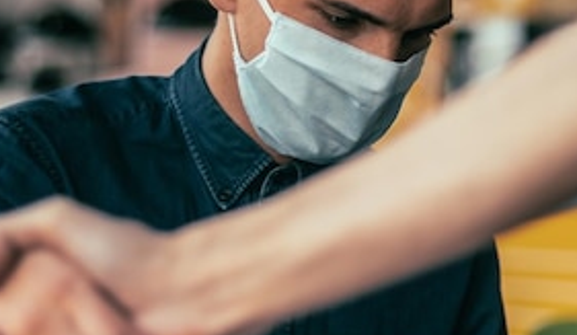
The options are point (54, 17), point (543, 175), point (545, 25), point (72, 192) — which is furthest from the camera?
point (54, 17)

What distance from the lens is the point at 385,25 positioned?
5.64 ft

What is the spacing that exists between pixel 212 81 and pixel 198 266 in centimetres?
92

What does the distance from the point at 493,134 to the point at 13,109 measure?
0.97m

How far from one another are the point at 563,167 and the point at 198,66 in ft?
3.39

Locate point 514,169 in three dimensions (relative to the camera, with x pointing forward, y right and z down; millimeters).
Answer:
(819, 107, 1)

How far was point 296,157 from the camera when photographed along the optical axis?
1772 mm

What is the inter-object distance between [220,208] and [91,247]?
31.2 inches

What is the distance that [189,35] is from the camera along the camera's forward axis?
43.8ft

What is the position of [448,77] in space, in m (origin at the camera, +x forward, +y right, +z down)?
(8.99, 0.83, -0.47)

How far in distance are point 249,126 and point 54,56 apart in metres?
20.2

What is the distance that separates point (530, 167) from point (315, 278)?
124mm

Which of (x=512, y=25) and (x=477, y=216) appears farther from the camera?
(x=512, y=25)

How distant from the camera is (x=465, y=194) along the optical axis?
32.6 inches

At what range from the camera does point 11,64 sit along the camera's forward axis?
20.7 meters

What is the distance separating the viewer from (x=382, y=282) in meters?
0.87

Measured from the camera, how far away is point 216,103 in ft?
5.83

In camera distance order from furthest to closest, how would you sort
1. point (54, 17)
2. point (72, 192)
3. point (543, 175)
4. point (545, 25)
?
point (54, 17) > point (545, 25) > point (72, 192) > point (543, 175)

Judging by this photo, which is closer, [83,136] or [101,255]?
[101,255]

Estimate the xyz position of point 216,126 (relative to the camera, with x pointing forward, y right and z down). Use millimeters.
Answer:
(1758, -74, -42)

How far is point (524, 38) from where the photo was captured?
864 centimetres

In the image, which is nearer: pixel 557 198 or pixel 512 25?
pixel 557 198

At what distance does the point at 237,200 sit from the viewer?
68.5 inches
